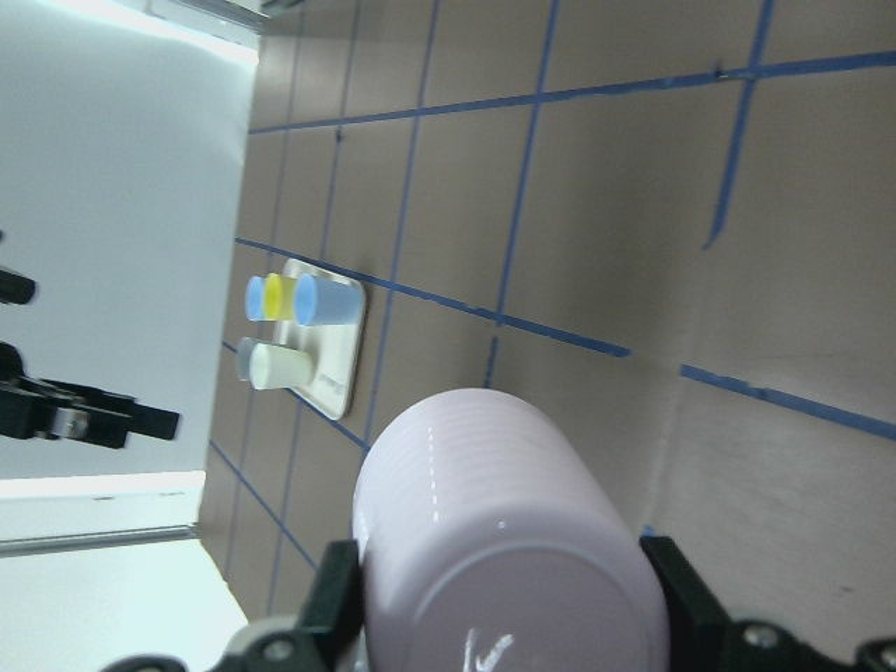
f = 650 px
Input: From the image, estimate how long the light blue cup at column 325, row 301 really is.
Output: 9.9 cm
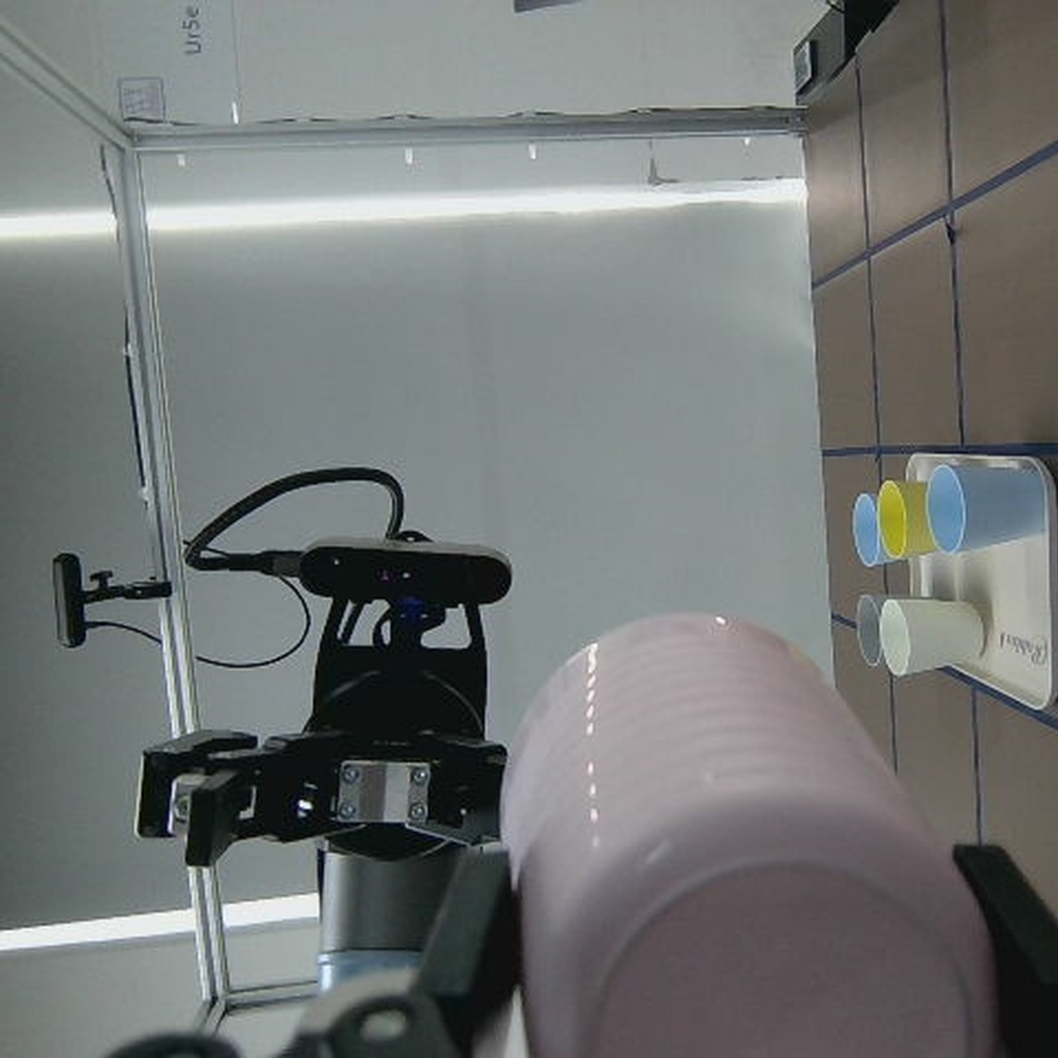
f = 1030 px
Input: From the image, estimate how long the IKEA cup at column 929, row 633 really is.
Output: 10.0 cm
